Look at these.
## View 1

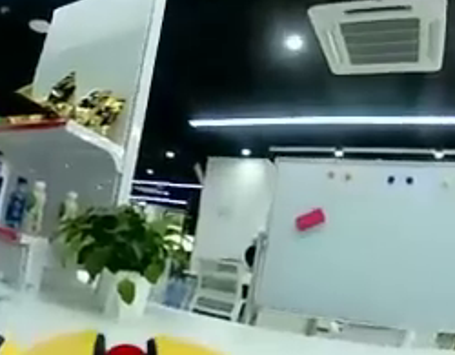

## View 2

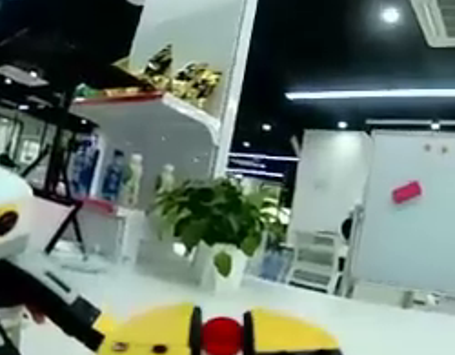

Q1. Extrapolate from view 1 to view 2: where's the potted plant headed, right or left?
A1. right

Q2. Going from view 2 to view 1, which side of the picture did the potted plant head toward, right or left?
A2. left

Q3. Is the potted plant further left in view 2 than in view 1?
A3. no

